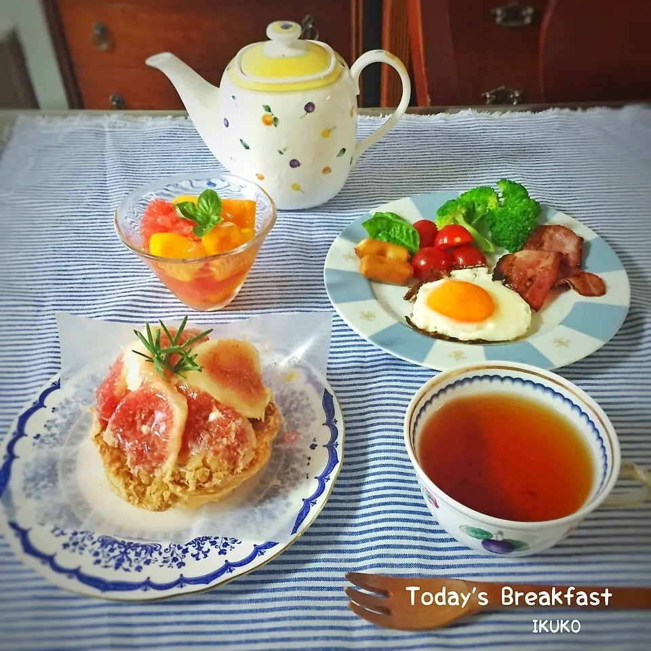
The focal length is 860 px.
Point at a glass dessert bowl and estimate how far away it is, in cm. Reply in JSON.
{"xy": [198, 233], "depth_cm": 59.7}
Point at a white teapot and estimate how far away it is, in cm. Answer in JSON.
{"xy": [284, 114], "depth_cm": 64.4}
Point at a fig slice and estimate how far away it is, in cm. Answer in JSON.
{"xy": [149, 428], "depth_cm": 48.4}
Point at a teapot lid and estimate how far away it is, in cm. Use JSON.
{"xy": [285, 62], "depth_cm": 64.8}
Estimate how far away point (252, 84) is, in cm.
64.6
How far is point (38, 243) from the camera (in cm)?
69.3
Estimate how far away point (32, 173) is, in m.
0.774
